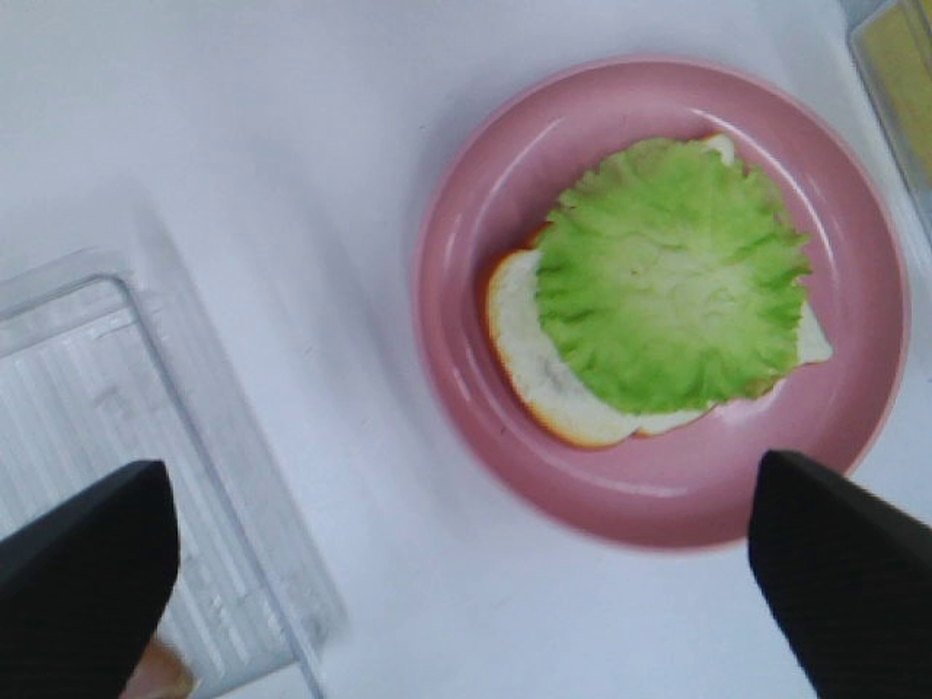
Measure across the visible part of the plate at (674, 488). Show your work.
Actual size ≈ 19.6 cm
Opposite edges: (456, 424), (862, 171)
Size in pixels = √((862 - 456)² + (424 - 171)²) = 478 px
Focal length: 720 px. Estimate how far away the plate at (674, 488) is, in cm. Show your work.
Distance = focal length × actual size / size in pixels = 720 × 19.6 / 478 = 29.5 cm
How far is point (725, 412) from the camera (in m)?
0.321
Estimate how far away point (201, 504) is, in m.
0.317
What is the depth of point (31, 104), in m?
0.308
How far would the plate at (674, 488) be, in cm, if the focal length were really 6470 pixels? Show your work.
Distance = focal length × actual size / size in pixels = 6470 × 19.6 / 478 = 265.3 cm
